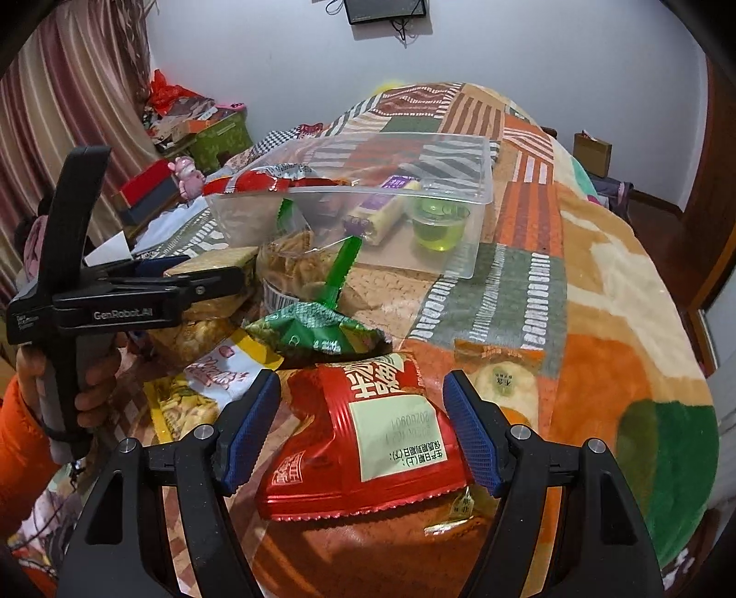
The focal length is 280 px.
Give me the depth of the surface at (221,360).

15.5 cm

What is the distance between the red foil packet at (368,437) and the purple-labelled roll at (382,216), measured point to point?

15.0 cm

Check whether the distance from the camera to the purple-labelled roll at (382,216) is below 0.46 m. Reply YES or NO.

YES

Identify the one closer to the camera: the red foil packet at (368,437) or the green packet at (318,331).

the red foil packet

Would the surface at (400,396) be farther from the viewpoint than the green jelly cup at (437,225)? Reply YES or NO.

NO

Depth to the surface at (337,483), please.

8.9 cm

